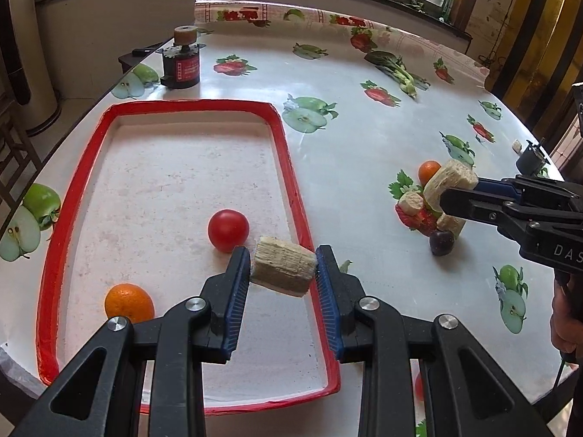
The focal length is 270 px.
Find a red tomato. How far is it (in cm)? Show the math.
Location: (228, 228)
Edge pixels: (210, 241), (245, 217)
Apparent span = sqrt((245 - 210)**2 + (241 - 217)**2) = 42 px
Real span ~ 3.3 cm
Depth = focal length * real span / apparent span = 270 * 3.3 / 42 = 21.2 cm
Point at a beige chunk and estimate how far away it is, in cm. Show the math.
Location: (283, 267)
Edge pixels: (254, 257), (313, 276)
Apparent span = sqrt((313 - 254)**2 + (276 - 257)**2) = 62 px
Real span ~ 2.7 cm
Depth = focal length * real span / apparent span = 270 * 2.7 / 62 = 11.8 cm
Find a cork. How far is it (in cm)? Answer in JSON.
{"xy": [185, 34], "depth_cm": 31.1}
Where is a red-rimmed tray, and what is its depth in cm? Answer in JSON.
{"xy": [211, 145], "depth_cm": 28.6}
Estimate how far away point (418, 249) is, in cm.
23.9
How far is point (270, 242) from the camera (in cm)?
11.5
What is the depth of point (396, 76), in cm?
50.8
